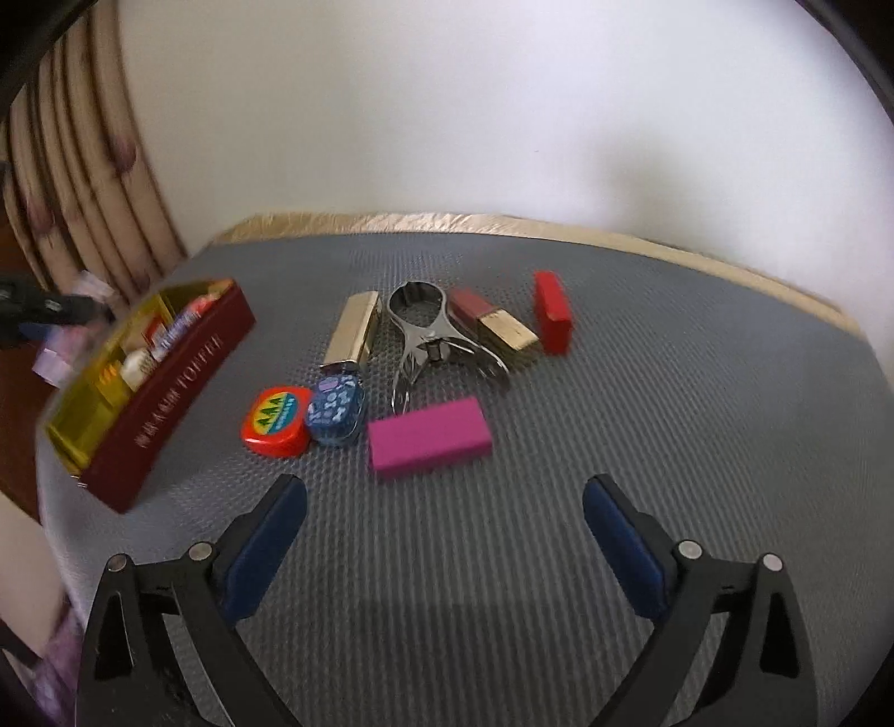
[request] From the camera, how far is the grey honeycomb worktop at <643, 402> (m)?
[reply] ~0.216 meters
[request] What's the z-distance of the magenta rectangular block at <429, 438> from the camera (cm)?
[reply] ~18.8 centimeters
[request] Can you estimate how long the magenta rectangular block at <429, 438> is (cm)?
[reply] ~6.8 centimeters
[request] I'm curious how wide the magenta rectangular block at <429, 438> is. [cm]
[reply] ~3.5 centimeters
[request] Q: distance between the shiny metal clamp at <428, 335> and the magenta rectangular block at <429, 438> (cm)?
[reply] ~8.1 centimeters
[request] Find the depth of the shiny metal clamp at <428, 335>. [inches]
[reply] ~9.4 inches
